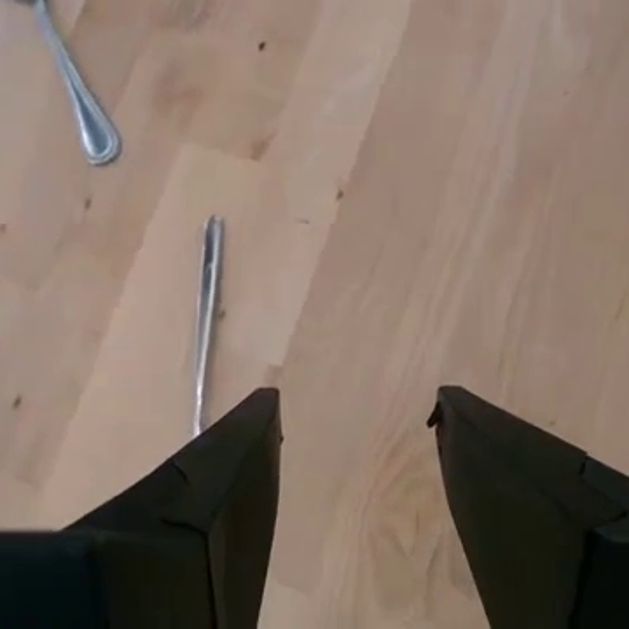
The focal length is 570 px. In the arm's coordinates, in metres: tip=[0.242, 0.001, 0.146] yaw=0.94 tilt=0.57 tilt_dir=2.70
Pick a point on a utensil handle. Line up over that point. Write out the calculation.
Utensil handle: at (207, 313)
Where the gripper would land: (374, 433)
Gap right in the picture ≈ -0.081 m
Gap up in the picture ≈ 0.060 m
Picture right, in the arm's axes = (cos(yaw), sin(yaw)) = (cos(0.94), sin(0.94)) = (0.590, 0.808)
Picture up, in the arm's axes = (-sin(yaw), cos(yaw)) = (-0.808, 0.590)
Move = gap right × picture right + gap up × picture up = -0.081 × (0.590, 0.808) + 0.060 × (-0.808, 0.590) = (-0.096, -0.030) m
New position = tip + move = (0.242, 0.001) + (-0.096, -0.030) = (0.146, -0.029) m
Distance to move = √((-0.096)² + (-0.030)²) = 0.101 m
Already lined up (within 0.02 m)? 0.101 ≥ 0.02, so no
